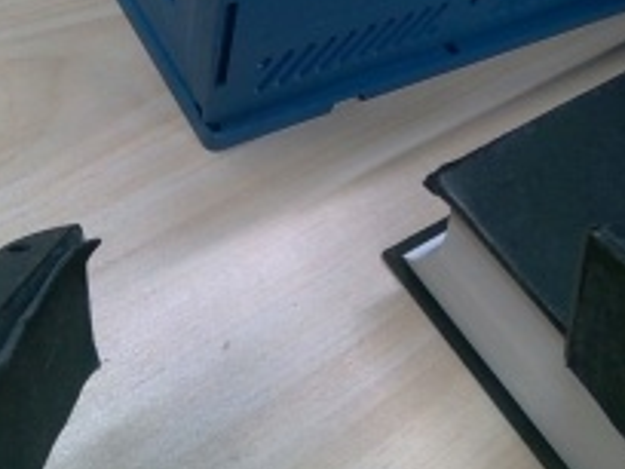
**Please estimate how far the spot at pixel [589, 439] lies from the spot at pixel [617, 372]. (in centimetres)**
about 6.1 cm

**distance the spot at pixel [271, 268] and the spot at pixel [479, 354]
(in centimetres)**
about 5.4 cm

**Depth of the spot at pixel [617, 372] from the viewer (centimetres)?**
about 9.0 cm

